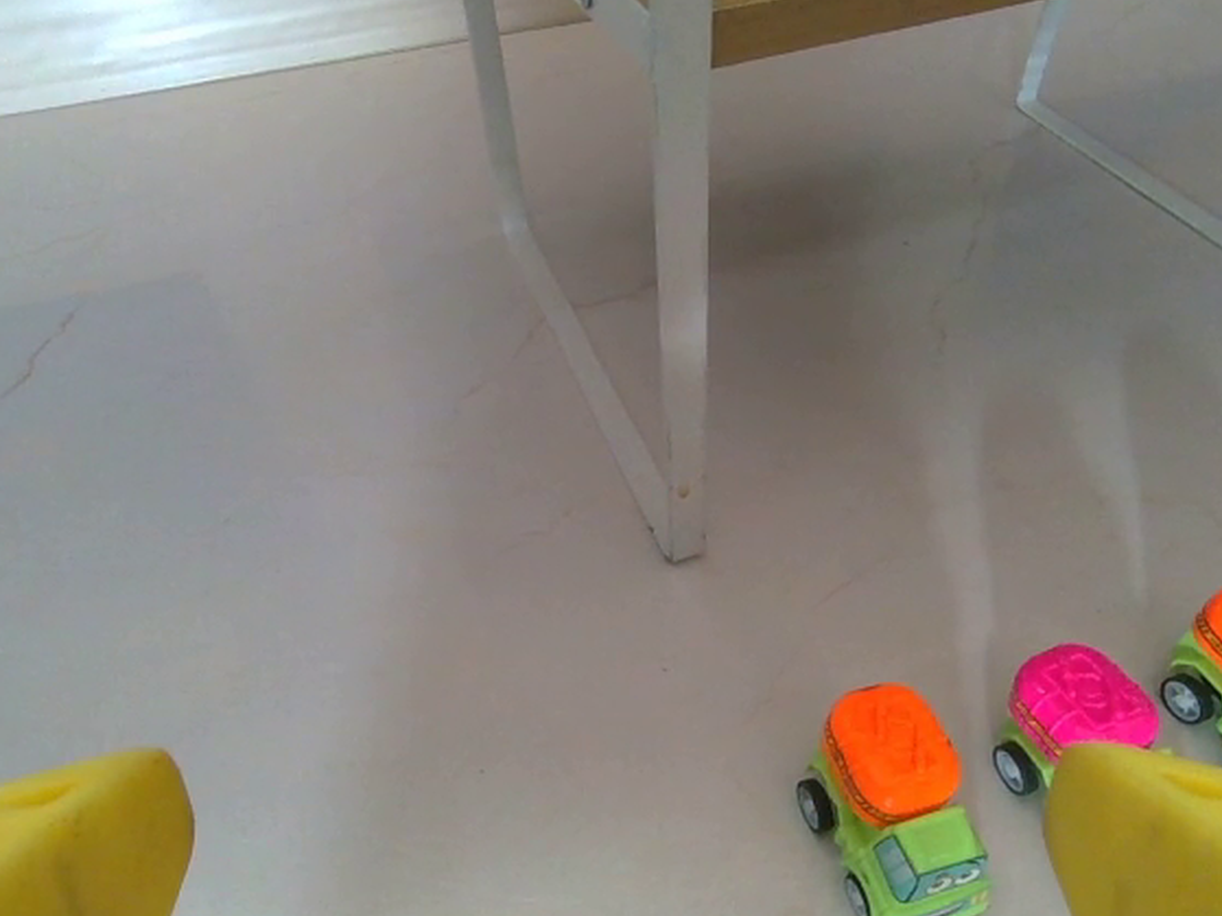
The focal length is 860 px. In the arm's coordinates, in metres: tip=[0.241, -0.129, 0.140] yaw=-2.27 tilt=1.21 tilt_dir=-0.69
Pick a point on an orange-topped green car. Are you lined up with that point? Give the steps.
Orange-topped green car: at (895, 812)
Going straight down, the gripper lands: below the picture
Offset right in the picture ≈ 0.059 m
Offset up in the picture ≈ 0.035 m
Picture right, in the arm's axes = (cos(yaw), sin(yaw)) = (cos(-2.27), sin(-2.27)) = (-0.644, -0.765)
Picture up, in the arm's axes = (-sin(yaw), cos(yaw)) = (0.765, -0.644)
Move = offset right * picture right + offset up * picture up = 0.059 * (-0.644, -0.765) + 0.035 * (0.765, -0.644) = (-0.011, -0.068) m
New position = tip + move = (0.241, -0.129) + (-0.011, -0.068) = (0.230, -0.197) m
Length of the move = sqrt((-0.011)^2 + (-0.068)^2) = 0.069 m
Lined up (within 0.02 m)? 0.069 >= 0.02, so no
